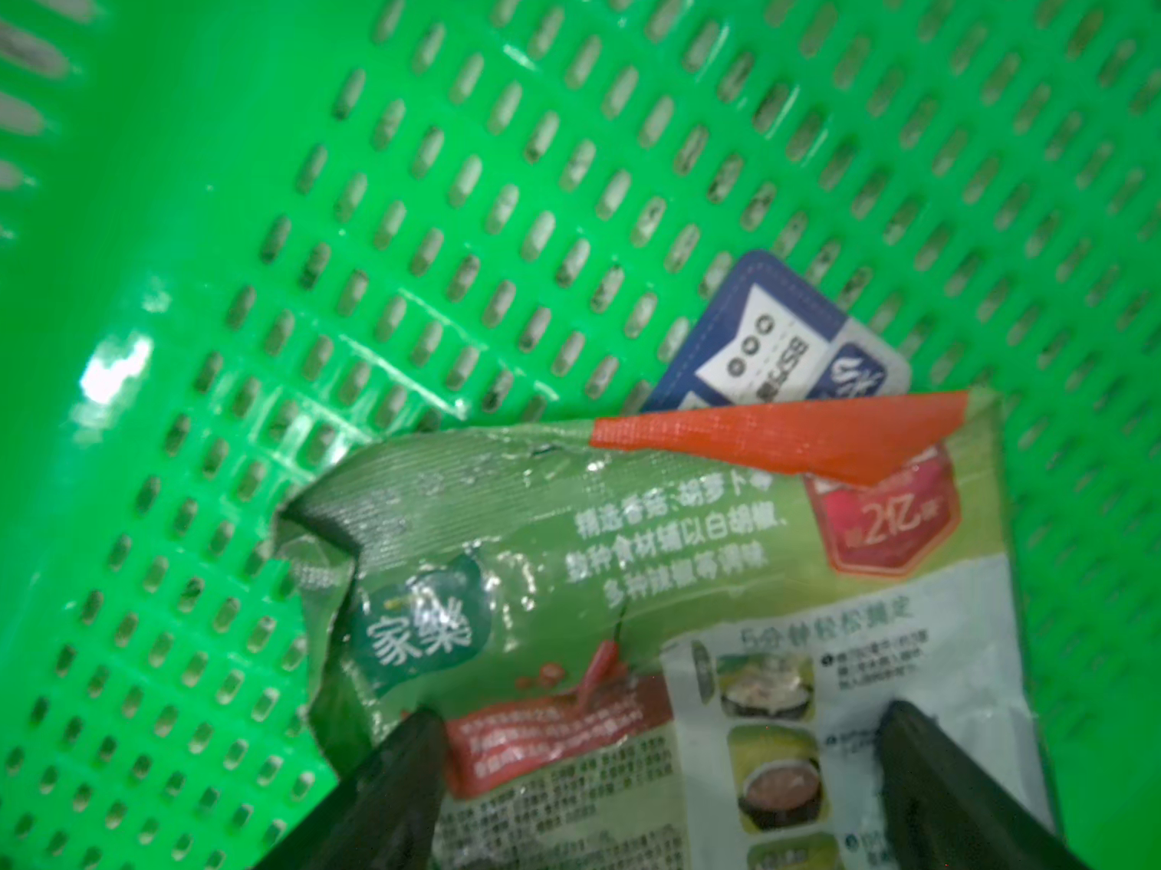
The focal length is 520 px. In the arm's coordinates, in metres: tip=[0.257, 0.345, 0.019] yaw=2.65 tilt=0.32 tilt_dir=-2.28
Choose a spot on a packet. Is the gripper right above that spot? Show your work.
Packet: at (659, 600)
Spot straight below the gripper: (658, 732)
Error right in the picture: about -0.001 m
Error up in the picture: about 0.029 m
Picture right, in the arm's axes = (cos(yaw), sin(yaw)) = (cos(2.65), sin(2.65)) = (-0.882, 0.472)
Picture up, in the arm's axes = (-sin(yaw), cos(yaw)) = (-0.472, -0.882)
Move = error right * picture right + error up * picture up = -0.001 * (-0.882, 0.472) + 0.029 * (-0.472, -0.882) = (-0.013, -0.026) m
Target = tip + move = (0.257, 0.345) + (-0.013, -0.026) = (0.244, 0.319) m
Distance to move = sqrt((-0.013)^2 + (-0.026)^2) = 0.029 m
Lined up (within 0.02 m)? 0.029 >= 0.02, so no
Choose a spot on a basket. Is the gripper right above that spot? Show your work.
Basket: at (300, 224)
Spot straight below the gripper: (658, 732)
Error right in the picture: about -0.056 m
Error up in the picture: about 0.082 m
Picture right, in the arm's axes = (cos(yaw), sin(yaw)) = (cos(2.65), sin(2.65)) = (-0.882, 0.472)
Picture up, in the arm's axes = (-sin(yaw), cos(yaw)) = (-0.472, -0.882)
Move = error right * picture right + error up * picture up = -0.056 * (-0.882, 0.472) + 0.082 * (-0.472, -0.882) = (0.011, -0.099) m
Target = tip + move = (0.257, 0.345) + (0.011, -0.099) = (0.268, 0.246) m
Distance to move = sqrt(0.011^2 + (-0.099)^2) = 0.100 m
Lined up (within 0.02 m)? 0.100 >= 0.02, so no
